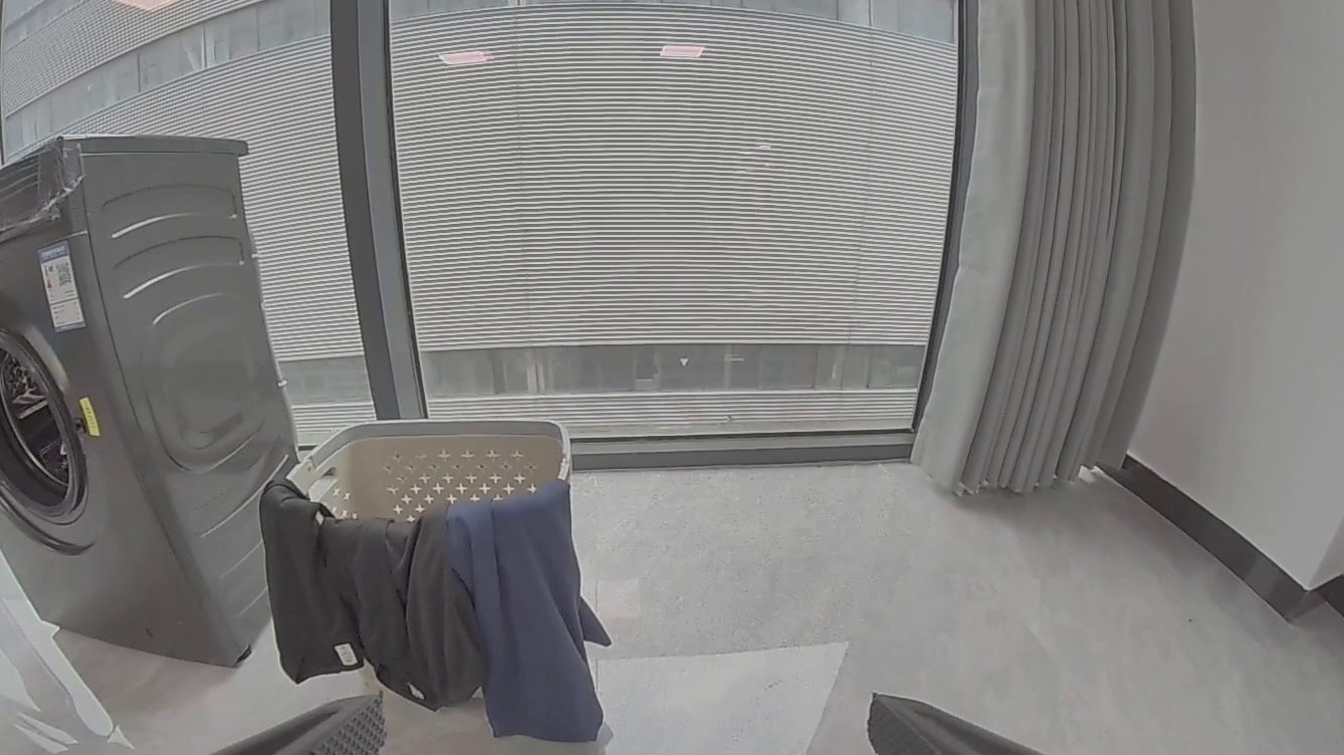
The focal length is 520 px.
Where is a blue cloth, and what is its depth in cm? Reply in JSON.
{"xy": [514, 554], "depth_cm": 56.1}
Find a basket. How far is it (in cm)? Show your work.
Location: (394, 469)
Edge pixels: (291, 473), (569, 466)
Size in the image = √((569 - 291)² + (473 - 466)²) = 278 px
Actual size ≈ 40.9 cm
Depth = focal length × actual size / size in the image = 520 × 40.9 / 278 = 76.5 cm
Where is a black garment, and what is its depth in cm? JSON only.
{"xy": [354, 586], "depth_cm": 57.8}
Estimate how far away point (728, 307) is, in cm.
129.8
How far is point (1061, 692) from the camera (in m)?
0.641
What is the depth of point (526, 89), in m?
1.053
